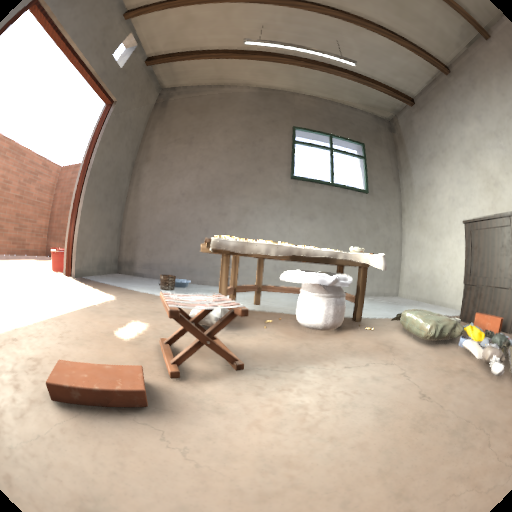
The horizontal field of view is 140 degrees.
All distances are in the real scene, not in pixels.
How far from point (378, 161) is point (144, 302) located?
345.7cm

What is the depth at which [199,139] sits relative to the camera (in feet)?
8.086

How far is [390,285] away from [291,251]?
2323mm

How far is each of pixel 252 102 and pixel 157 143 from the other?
59.35 inches

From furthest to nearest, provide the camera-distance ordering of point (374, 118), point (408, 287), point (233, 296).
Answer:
1. point (374, 118)
2. point (408, 287)
3. point (233, 296)

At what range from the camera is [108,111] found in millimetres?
1558

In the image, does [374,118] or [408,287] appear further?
[374,118]

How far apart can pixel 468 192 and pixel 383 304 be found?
5.360ft

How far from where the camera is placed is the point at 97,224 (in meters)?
1.855

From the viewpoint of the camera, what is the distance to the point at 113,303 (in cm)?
106.6

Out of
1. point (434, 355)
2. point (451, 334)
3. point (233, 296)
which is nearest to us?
point (434, 355)

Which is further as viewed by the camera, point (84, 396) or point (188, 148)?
point (188, 148)

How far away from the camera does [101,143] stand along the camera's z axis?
1.601 metres

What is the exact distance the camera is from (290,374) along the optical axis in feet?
1.908

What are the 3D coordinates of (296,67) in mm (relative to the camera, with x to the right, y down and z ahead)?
(561, -2611, 2023)

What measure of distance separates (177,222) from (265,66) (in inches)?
99.13

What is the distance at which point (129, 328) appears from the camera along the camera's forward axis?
762 mm

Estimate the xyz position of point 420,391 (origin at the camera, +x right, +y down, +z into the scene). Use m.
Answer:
(0.491, 0.405, 0.391)

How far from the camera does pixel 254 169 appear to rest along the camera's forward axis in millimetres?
2496

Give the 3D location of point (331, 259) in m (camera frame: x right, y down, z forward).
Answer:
(0.471, 0.022, 1.247)

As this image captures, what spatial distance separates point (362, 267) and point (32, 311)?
190.8cm

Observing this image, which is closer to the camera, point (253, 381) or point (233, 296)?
point (253, 381)

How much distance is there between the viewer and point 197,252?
7.994 ft
